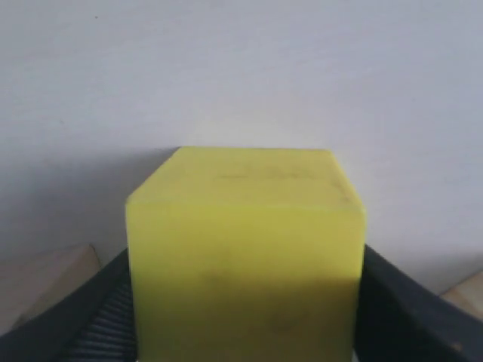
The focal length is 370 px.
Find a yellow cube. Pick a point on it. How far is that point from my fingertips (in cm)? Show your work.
Where the fingertips would meet: pixel (244, 270), depth ≈ 12.0 cm
Yellow cube: pixel (245, 237), depth ≈ 9.2 cm
Ahead = object depth - fingertip depth = 9.2 - 12.0 = -2.8 cm
Right of the fingertips ≈ 0.0 cm
Down from the fingertips ≈ -1.6 cm
Total distance = √(ahead² + right² + down²) = √((-2.8)² + 0.0² + (-1.6)²) = 3.2 cm
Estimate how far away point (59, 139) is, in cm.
15.6
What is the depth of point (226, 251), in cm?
9.3
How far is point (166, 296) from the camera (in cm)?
9.7
